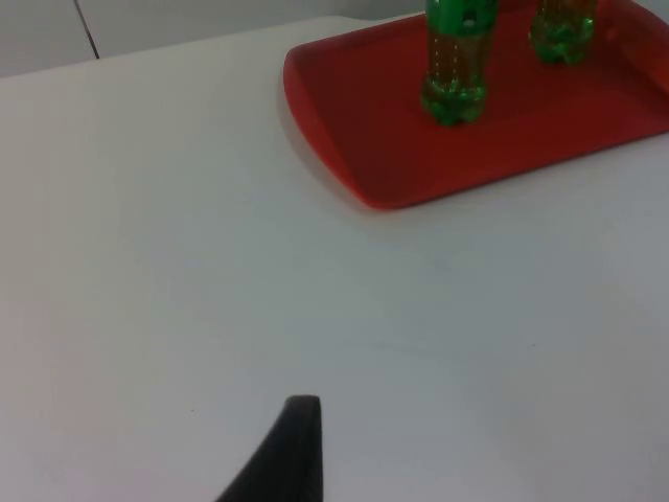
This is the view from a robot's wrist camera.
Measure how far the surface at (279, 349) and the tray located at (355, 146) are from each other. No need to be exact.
22cm
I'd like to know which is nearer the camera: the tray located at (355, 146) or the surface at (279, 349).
The surface at (279, 349)
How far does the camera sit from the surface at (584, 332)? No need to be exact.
46cm
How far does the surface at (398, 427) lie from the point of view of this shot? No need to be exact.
42cm
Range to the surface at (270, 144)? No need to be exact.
60cm
